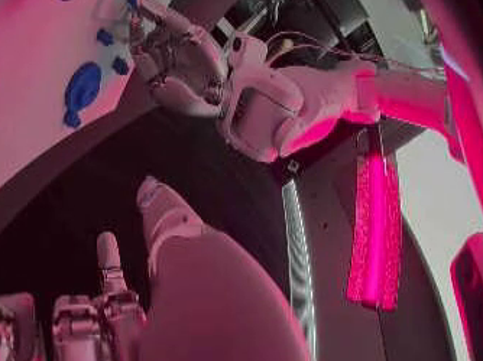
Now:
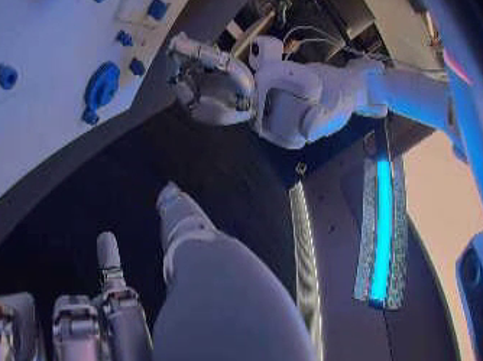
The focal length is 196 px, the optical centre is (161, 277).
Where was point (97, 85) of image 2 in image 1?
[78, 86]
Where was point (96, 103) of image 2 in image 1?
[77, 104]
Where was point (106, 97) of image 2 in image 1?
[88, 98]
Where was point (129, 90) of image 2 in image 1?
[113, 90]
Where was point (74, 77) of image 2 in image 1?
[51, 80]
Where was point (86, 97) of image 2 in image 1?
[66, 99]
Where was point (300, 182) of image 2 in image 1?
[292, 180]
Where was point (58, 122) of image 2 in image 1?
[37, 127]
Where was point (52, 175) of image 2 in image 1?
[35, 181]
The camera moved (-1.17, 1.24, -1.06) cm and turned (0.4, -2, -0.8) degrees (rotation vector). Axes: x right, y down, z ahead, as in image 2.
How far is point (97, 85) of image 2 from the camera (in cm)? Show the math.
Same point in image 1: (78, 86)
Lens distortion: too large to triangulate
Depth by eye ≈ 20.2 cm
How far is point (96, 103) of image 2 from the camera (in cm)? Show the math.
Same point in image 1: (77, 104)
Lens distortion: too large to triangulate
Depth by eye ≈ 22.5 cm
